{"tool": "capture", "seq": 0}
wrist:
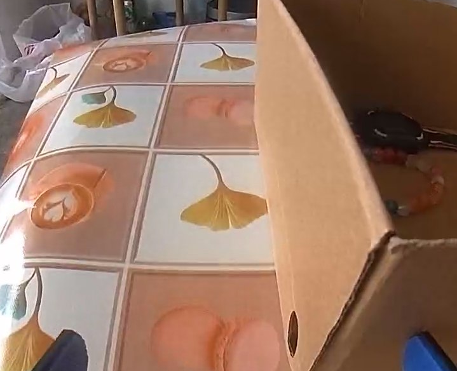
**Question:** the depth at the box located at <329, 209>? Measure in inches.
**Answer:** 4.2

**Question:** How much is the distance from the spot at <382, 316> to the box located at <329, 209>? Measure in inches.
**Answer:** 1.3

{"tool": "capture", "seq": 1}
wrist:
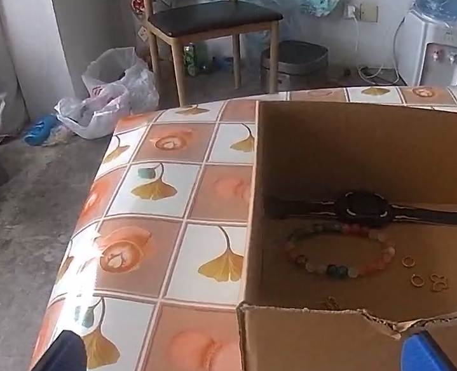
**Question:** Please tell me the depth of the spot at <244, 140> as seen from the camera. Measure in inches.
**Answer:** 19.9

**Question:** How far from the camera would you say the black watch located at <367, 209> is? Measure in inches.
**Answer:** 13.9

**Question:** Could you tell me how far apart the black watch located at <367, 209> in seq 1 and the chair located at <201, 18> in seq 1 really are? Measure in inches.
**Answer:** 42.8

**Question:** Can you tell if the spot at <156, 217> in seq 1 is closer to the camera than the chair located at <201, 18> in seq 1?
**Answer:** Yes.

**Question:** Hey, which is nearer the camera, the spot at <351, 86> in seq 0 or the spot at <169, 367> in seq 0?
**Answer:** spot at <169, 367> in seq 0

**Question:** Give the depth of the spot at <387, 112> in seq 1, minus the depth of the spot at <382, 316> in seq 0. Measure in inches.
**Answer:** 9.2

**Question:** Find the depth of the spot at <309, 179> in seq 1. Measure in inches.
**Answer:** 14.7

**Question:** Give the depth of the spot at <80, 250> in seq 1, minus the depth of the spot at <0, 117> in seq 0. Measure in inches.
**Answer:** -30.7

